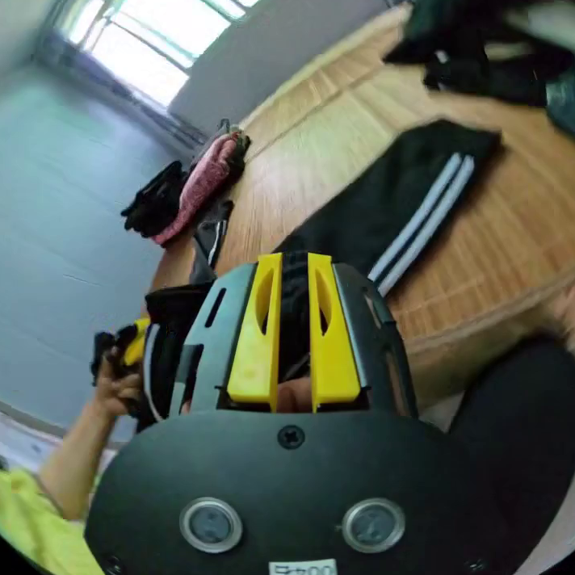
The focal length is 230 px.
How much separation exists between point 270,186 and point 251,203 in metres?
0.07

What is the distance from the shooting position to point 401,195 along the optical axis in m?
0.27

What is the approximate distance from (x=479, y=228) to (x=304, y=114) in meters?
0.74

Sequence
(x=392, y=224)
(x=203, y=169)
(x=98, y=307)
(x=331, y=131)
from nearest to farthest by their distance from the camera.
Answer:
1. (x=392, y=224)
2. (x=331, y=131)
3. (x=203, y=169)
4. (x=98, y=307)

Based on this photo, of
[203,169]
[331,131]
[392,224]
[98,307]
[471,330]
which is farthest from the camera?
[98,307]

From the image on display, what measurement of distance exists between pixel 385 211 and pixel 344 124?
0.35 metres

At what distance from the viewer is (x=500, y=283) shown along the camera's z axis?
6.40 inches

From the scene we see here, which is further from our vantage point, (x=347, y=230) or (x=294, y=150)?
(x=294, y=150)

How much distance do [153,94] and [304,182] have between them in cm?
257.0

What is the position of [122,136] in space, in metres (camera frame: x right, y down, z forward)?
(-1.649, -1.422, 1.561)

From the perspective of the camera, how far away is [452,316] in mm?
190

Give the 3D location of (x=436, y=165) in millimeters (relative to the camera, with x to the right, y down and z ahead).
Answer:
(202, -161, 237)

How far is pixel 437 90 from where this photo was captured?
0.942ft

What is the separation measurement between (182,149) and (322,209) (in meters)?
2.50

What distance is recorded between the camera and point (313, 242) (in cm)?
34.6

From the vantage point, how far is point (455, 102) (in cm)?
25.2

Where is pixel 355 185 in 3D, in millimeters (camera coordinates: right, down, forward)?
(112, -167, 338)

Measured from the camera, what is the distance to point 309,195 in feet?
1.43

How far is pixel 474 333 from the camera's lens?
0.559 ft

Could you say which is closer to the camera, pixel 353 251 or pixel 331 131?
pixel 353 251

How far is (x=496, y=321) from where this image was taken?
0.16 meters

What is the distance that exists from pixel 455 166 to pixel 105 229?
1905 millimetres

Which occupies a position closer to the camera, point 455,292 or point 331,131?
point 455,292
